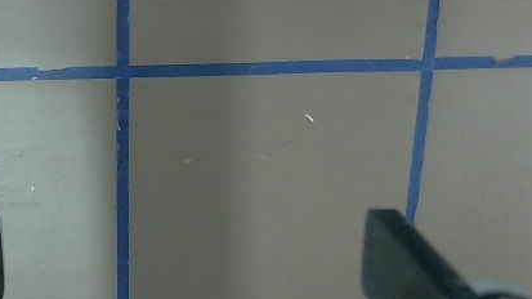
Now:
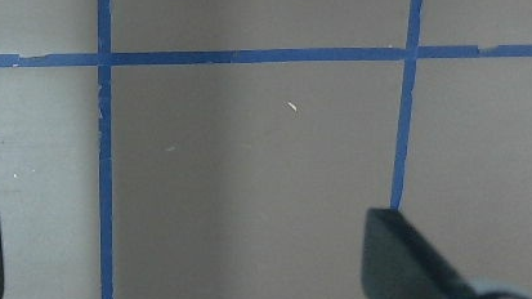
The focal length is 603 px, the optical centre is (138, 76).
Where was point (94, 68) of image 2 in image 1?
[113, 81]
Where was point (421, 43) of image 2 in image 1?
[438, 54]
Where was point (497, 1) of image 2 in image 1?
[513, 13]
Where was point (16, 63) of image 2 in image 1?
[35, 76]
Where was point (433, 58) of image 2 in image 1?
[450, 69]
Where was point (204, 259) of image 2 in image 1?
[221, 270]
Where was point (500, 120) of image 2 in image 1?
[516, 131]
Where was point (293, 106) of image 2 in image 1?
[309, 117]
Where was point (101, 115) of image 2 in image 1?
[119, 127]
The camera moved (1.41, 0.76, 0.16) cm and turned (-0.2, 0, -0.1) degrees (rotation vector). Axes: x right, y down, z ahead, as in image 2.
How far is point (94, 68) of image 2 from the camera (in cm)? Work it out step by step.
Same point in image 1: (113, 81)
Lens distortion: small
Without the rotation = (113, 81) rotated by (0.2, 0, 0.1) degrees = (113, 79)
Shift in x = 113 − 94 = 19 px
Pixels from centre = 113 − 138 = -25 px
Depth = (focal length × move right − pixels from centre × move ahead) / shift = (603 × 1.41 − (-25) × 0.16) / 19 = (850.23 − (-4)) / 19 = 854.23 / 19 = 45.0 cm
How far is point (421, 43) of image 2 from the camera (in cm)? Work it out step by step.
Same point in image 1: (438, 54)
Lens distortion: small
Without the rotation = (438, 54) rotated by (0.2, 0, 0.1) degrees = (438, 52)
Shift in x = 438 − 421 = 17 px
Pixels from centre = 438 − 138 = 300 px
Depth = (focal length × move right − pixels from centre × move ahead) / shift = (603 × 1.41 − 300 × 0.16) / 17 = (850.23 − 48) / 17 = 802.23 / 17 = 47.2 cm
